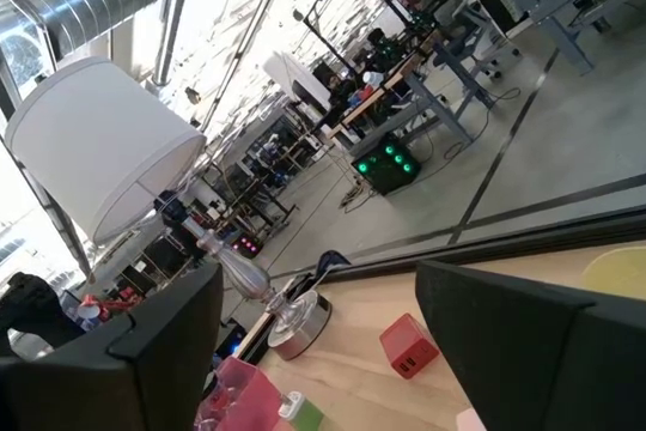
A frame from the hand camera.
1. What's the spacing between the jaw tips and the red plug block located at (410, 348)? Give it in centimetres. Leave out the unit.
32.5
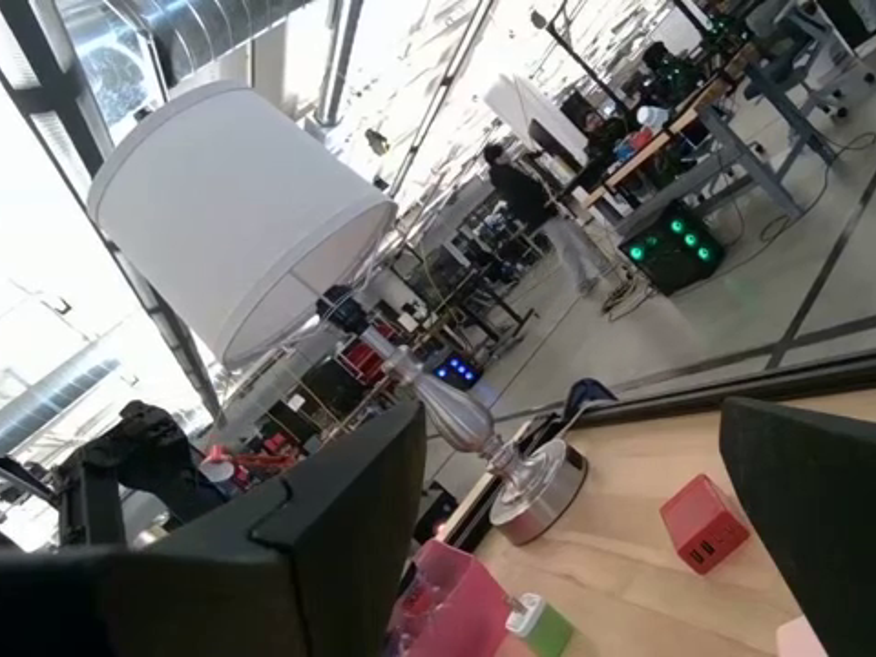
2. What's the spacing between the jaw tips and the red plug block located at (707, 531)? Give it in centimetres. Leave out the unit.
32.5
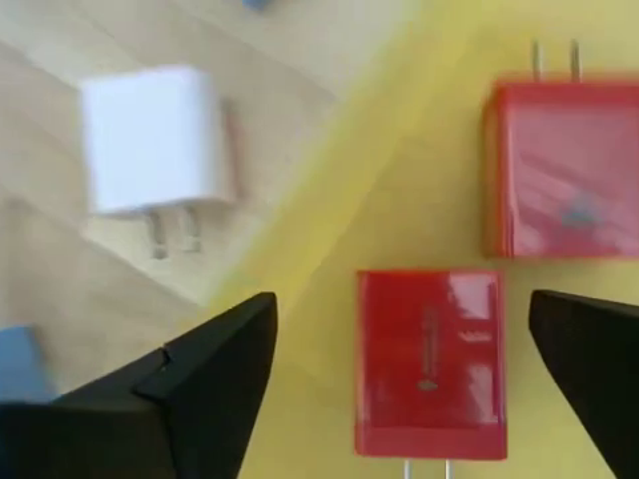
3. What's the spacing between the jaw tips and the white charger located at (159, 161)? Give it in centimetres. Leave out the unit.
9.1
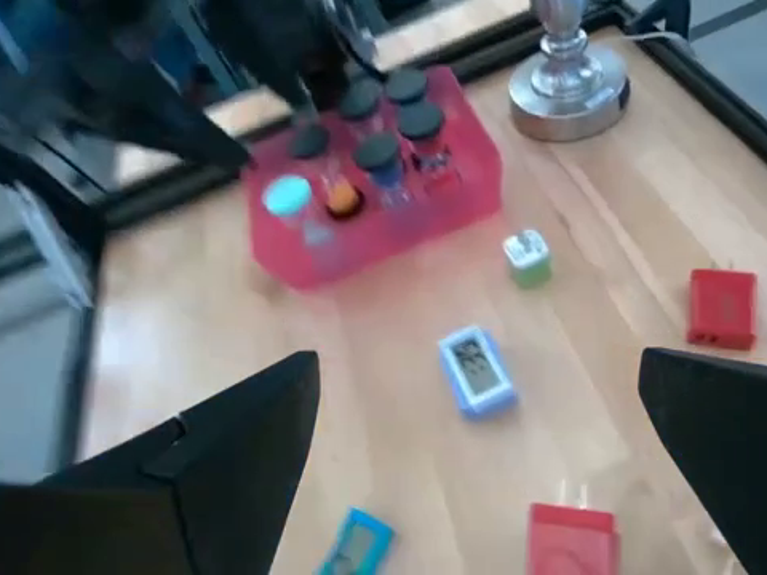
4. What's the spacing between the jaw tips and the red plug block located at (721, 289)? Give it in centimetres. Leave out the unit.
35.2
